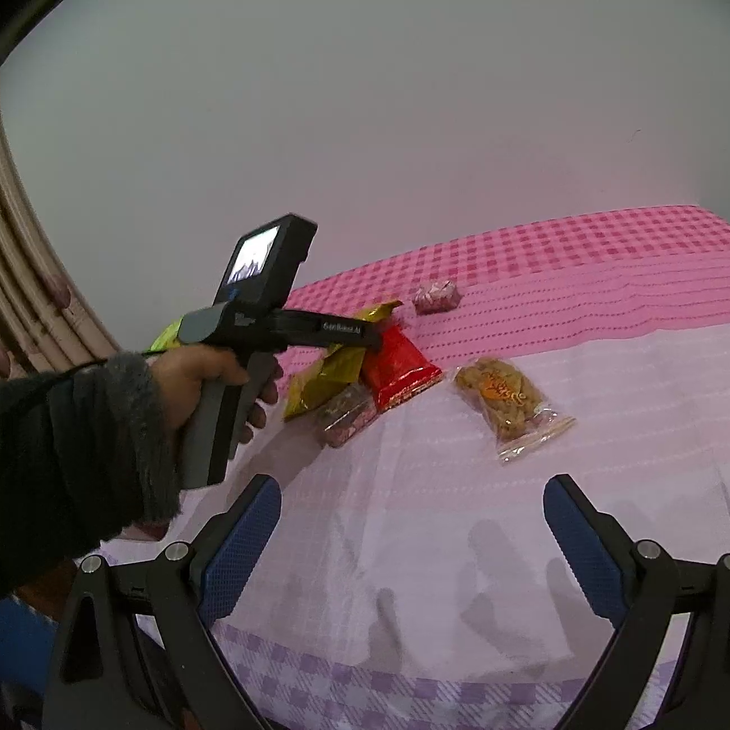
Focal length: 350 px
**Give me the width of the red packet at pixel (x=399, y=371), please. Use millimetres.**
56 mm wide.

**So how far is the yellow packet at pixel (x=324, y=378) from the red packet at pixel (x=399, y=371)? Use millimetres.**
It comes to 75 mm.

